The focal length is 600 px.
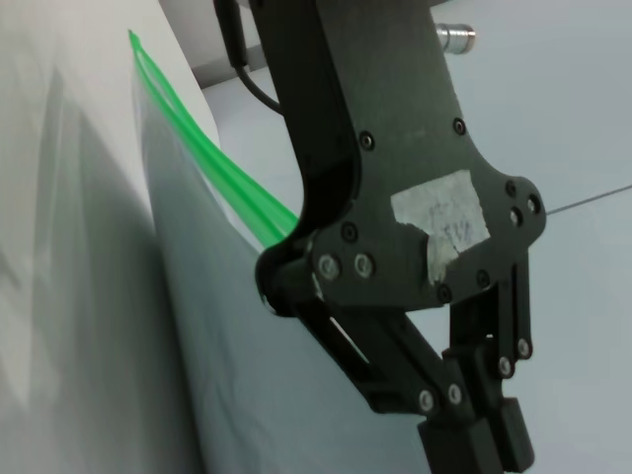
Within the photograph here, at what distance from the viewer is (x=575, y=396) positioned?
1.486 feet

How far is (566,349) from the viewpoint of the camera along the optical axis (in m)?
0.474

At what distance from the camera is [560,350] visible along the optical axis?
474 mm

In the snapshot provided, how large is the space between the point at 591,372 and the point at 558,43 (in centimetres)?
37.1

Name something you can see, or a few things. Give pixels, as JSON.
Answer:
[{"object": "strip", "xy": [212, 159]}]

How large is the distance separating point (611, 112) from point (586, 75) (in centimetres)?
5.7

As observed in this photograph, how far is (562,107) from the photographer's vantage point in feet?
1.973

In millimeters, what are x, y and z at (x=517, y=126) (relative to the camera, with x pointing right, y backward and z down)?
(195, -601, -112)

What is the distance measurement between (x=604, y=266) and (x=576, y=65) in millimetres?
241

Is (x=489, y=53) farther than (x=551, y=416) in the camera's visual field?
Yes

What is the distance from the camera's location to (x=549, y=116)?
0.599 m

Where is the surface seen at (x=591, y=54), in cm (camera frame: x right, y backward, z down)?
(28.0, -63.2, -19.2)

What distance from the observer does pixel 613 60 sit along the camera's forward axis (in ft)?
2.033

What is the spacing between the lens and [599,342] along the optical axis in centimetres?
46.9

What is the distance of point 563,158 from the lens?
1.862 feet

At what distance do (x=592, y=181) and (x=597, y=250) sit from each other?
73 mm

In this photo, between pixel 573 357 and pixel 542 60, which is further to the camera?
pixel 542 60
